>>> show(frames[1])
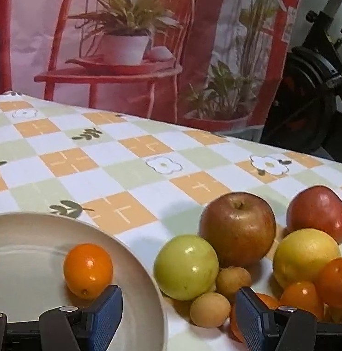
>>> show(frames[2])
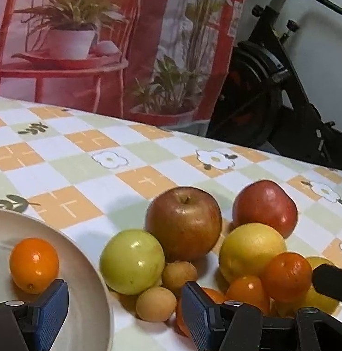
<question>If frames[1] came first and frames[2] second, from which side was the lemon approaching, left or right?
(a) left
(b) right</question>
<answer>(b)</answer>
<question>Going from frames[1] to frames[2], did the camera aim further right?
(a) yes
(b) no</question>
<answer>(a)</answer>
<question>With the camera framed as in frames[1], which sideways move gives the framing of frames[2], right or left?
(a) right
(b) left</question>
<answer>(a)</answer>
